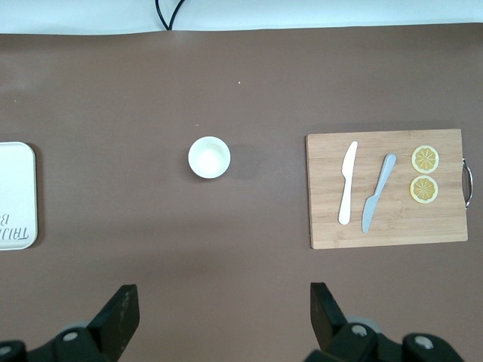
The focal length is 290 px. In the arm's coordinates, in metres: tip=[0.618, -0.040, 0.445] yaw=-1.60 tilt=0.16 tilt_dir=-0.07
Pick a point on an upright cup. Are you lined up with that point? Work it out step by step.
Upright cup: pixel (207, 157)
Where the gripper would land: (235, 219)
Offset right in the image ≈ -0.051 m
Offset up in the image ≈ 0.124 m
Image right, in the arm's axes = (cos(yaw), sin(yaw)) = (cos(-1.60), sin(-1.60)) = (-0.029, -1.000)
Image up, in the arm's axes = (-sin(yaw), cos(yaw)) = (1.000, -0.029)
Move = offset right × image right + offset up × image up = -0.051 × (-0.029, -1.000) + 0.124 × (1.000, -0.029) = (0.125, 0.047) m
Goal = tip + move = (0.618, -0.040) + (0.125, 0.047) = (0.743, 0.007) m
Length of the move = √(0.125² + 0.047²) = 0.134 m
Lined up (within 0.02 m)? 0.134 ≥ 0.02, so no
